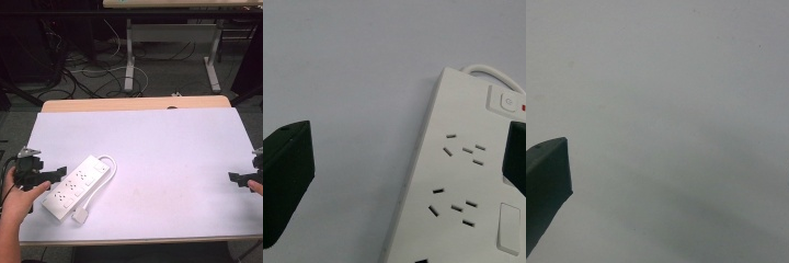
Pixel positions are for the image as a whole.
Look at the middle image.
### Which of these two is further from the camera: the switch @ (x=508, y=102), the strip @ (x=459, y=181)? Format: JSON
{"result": "switch"}

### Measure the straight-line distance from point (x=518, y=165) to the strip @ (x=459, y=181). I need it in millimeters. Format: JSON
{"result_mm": 74}

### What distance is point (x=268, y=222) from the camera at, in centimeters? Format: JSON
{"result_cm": 6.8}

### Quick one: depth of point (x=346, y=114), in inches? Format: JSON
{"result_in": 7.9}

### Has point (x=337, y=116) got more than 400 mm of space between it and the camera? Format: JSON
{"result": false}

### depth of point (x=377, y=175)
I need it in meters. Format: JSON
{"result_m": 0.180}

